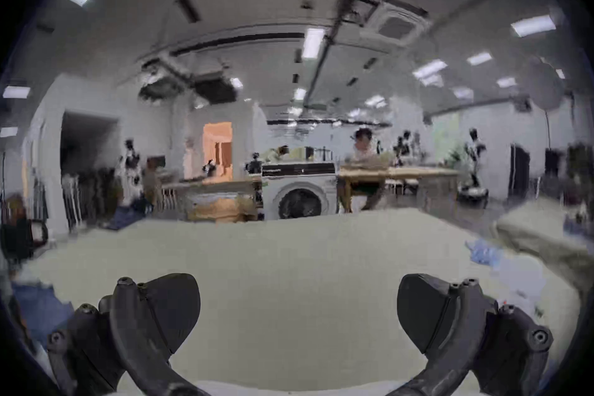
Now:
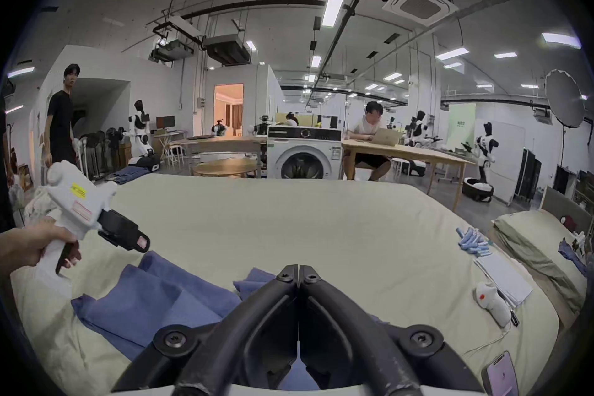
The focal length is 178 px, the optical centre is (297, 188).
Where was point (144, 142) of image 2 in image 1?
[136, 183]
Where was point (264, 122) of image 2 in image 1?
[255, 160]
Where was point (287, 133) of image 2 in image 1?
[281, 171]
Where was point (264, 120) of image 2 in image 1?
[255, 157]
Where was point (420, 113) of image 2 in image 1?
[406, 132]
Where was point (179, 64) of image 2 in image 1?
[168, 103]
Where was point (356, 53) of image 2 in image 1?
[337, 82]
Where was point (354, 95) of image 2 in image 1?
[339, 123]
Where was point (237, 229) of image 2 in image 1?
[248, 281]
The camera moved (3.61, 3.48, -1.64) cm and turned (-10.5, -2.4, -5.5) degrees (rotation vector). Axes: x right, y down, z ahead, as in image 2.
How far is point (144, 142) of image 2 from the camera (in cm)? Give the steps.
Match in image 1: (136, 183)
Lens distortion: too large to triangulate
Depth: about 267.7 cm
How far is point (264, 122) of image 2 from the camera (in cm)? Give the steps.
Match in image 1: (255, 160)
Lens distortion: small
Without the rotation = (255, 160) rotated by (10.5, 2.4, 5.5) degrees = (266, 122)
Parallax in x = 266 - 264 = 2 px, too small to triangulate
Depth: about 264.2 cm
